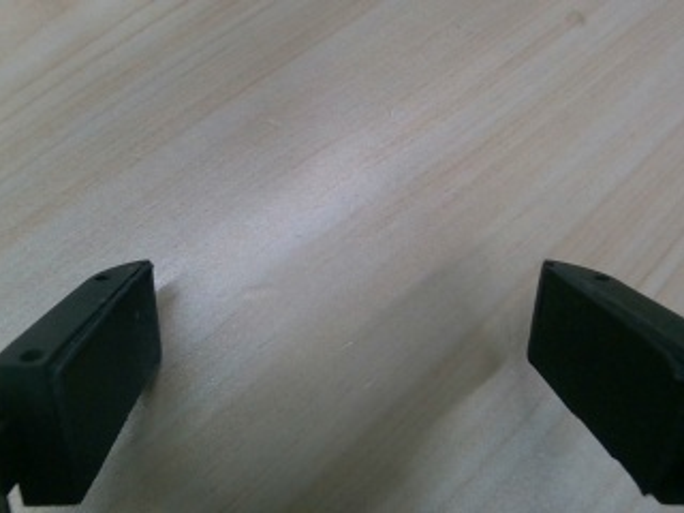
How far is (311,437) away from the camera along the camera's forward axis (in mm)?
98

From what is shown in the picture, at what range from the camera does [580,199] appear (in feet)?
0.420

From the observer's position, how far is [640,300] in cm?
7.8

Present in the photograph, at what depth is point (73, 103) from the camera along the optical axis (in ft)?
0.356

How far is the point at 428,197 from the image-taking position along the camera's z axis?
4.71 inches

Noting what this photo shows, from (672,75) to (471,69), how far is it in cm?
6.3

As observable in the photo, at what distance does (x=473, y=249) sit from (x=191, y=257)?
0.225 ft

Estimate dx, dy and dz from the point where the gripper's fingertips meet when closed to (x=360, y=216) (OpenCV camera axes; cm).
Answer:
(0.5, -1.6, 0.2)

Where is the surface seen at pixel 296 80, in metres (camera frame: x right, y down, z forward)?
(-0.012, -0.047, 0.122)

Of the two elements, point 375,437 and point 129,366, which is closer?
point 129,366

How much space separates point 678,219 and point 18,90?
6.86 inches

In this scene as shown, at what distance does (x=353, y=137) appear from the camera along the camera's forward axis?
121 millimetres

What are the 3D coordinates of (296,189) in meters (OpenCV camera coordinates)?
(-0.012, -0.017, 0.114)

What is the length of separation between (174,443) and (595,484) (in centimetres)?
9.2

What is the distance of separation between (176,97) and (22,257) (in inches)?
2.10

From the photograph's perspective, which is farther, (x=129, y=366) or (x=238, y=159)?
(x=238, y=159)

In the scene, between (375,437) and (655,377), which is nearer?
(655,377)

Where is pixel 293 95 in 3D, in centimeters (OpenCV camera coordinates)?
(-1.3, -4.2, 12.1)

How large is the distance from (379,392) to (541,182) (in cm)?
7.1

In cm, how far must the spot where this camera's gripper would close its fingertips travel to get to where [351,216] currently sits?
1.6

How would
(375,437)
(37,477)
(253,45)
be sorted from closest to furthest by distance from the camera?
1. (37,477)
2. (375,437)
3. (253,45)

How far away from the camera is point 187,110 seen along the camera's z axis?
0.114 meters

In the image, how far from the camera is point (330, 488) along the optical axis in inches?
3.79

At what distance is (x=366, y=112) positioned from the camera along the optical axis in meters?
0.123

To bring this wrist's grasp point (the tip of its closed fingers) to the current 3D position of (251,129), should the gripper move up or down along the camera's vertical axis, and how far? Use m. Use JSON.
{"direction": "up", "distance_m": 0.039}

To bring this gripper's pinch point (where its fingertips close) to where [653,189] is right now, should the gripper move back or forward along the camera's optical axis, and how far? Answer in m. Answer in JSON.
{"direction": "forward", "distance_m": 0.020}

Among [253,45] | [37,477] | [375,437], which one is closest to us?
[37,477]
